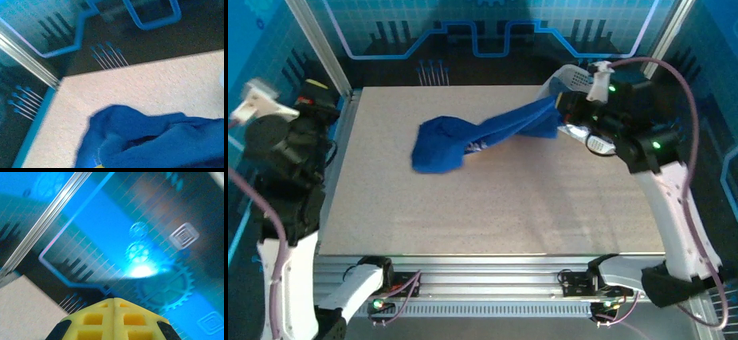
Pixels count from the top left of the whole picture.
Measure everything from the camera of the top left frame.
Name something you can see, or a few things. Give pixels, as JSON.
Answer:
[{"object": "royal blue t-shirt", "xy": [181, 145]}]

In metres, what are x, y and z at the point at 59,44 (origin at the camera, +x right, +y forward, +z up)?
(-0.200, 0.795, 0.148)

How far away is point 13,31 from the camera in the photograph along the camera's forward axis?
79.9 cm

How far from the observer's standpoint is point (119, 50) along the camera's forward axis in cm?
73.1

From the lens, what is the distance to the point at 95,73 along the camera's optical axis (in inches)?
34.31

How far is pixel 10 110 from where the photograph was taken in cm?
83.6

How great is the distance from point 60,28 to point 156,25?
0.33 m

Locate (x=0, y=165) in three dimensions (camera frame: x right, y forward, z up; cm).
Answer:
(-43.5, 77.2, -31.8)

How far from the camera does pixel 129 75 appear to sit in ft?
2.48

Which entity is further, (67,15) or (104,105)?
(104,105)

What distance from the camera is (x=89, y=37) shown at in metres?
0.72

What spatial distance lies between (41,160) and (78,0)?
55.8cm

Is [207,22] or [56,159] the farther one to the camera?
[56,159]

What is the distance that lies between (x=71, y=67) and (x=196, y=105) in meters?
0.55

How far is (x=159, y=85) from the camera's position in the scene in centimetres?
65.3

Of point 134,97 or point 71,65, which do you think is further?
point 71,65

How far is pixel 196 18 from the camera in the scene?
21.69 inches

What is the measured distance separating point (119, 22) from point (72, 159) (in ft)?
1.52
